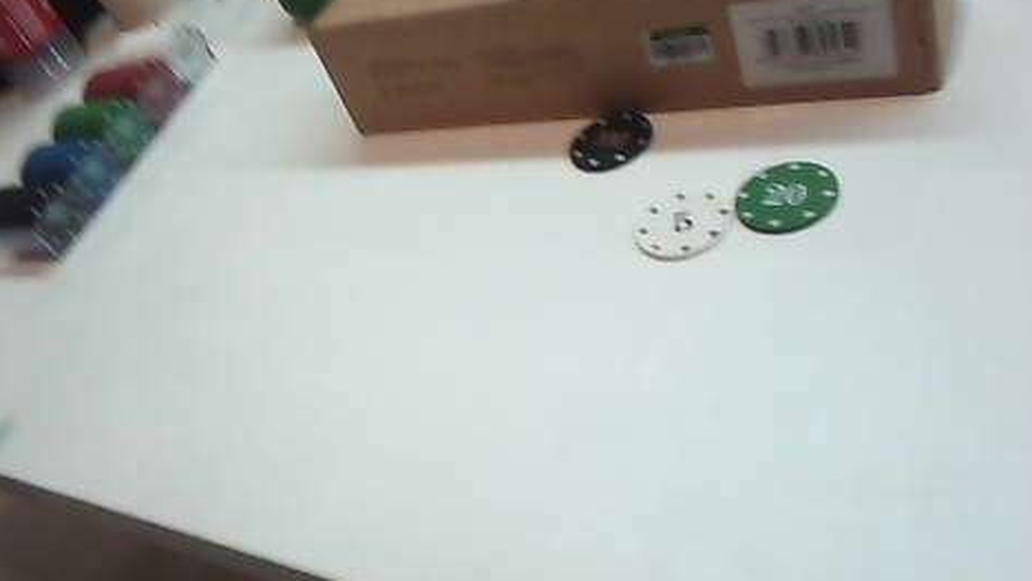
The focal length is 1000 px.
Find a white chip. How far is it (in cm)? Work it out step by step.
Pixel: (686, 222)
Edges: (637, 225), (730, 225)
Span in the image = 730 - 637 = 93 px
Actual span ≈ 3.7 cm
Distance = focal length · actual span / span in the image = 1000 · 3.7 / 93 = 39.8 cm
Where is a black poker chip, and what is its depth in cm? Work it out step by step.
Pixel: (608, 140)
Edges: (573, 164), (649, 118)
Span in the image = √((649 - 573)² + (164 - 118)²) = 89 px
Actual span ≈ 4.0 cm
Distance = focal length · actual span / span in the image = 1000 · 4.0 / 89 = 44.9 cm
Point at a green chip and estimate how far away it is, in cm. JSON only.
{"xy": [785, 199], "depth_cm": 39.3}
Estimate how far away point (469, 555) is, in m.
0.346
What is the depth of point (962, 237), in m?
0.349
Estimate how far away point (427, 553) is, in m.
0.355
